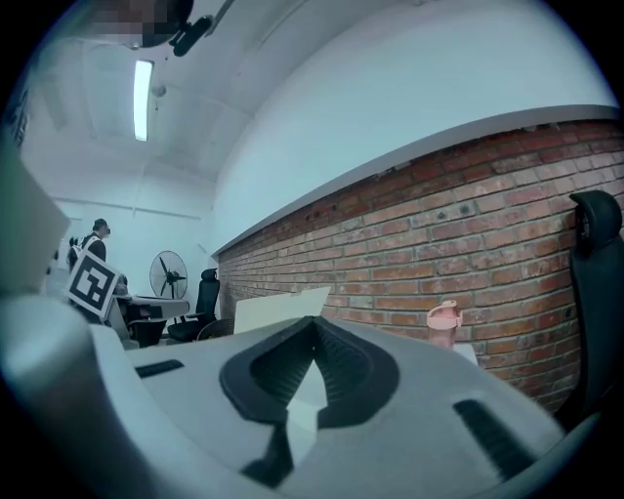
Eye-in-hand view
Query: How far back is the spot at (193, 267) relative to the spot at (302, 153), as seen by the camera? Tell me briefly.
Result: The spot at (193, 267) sits 1.43 metres further back.
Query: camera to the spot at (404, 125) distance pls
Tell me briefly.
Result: Looks like 0.35 metres.
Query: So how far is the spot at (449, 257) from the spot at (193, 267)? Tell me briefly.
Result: 3.06 metres
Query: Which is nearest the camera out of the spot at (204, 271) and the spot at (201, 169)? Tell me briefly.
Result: The closer one is the spot at (204, 271).
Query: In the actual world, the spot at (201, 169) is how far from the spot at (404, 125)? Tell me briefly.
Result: Around 3.33 metres, point to point.
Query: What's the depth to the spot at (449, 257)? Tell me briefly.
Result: Maybe 0.38 metres.
